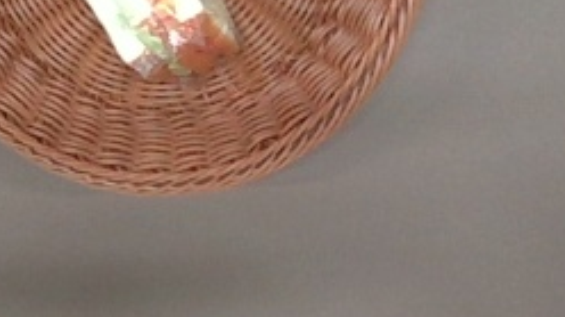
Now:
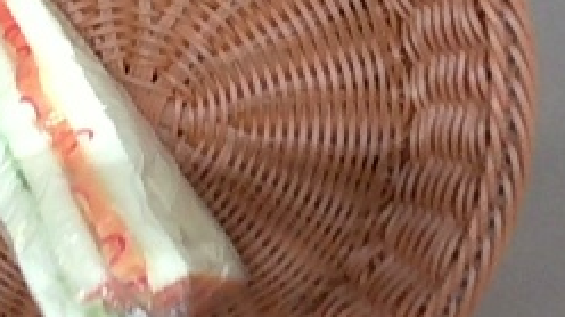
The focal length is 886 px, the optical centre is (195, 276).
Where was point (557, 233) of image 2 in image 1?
[461, 20]
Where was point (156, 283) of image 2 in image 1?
[182, 16]
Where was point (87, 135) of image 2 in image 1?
out of view
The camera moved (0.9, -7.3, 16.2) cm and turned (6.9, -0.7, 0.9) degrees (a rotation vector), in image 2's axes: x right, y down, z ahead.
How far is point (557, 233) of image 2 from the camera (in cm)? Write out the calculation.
Match in image 1: (461, 20)
Lens distortion: small
Without the rotation = (461, 20) rotated by (-6.9, 0.7, -0.9) degrees = (462, 127)
Shift in y = 127 - 233 = -106 px
Pixels from centre = 127 - 276 = -149 px
Depth = (focal length × move down - pixels from centre × move ahead) / shift = (886 × (-7.3) - (-149) × 16.2) / (-106) = (-6467.8 - (-2413.8)) / (-106) = -4054 / (-106) = 38.2 cm
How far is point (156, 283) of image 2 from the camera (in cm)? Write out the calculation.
Match in image 1: (182, 16)
Lens distortion: small
Without the rotation = (182, 16) rotated by (-6.9, 0.7, -0.9) degrees = (190, 129)
Shift in y = 129 - 283 = -154 px
Pixels from centre = 129 - 276 = -147 px
Depth = (focal length × move down - pixels from centre × move ahead) / shift = (886 × (-7.3) - (-147) × 16.2) / (-154) = (-6467.8 - (-2381.4)) / (-154) = -4086.4 / (-154) = 26.5 cm
